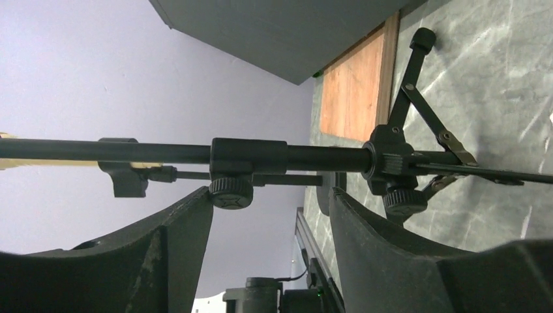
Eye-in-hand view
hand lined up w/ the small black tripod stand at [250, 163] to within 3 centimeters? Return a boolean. True
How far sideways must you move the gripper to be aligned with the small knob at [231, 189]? 2 centimeters left
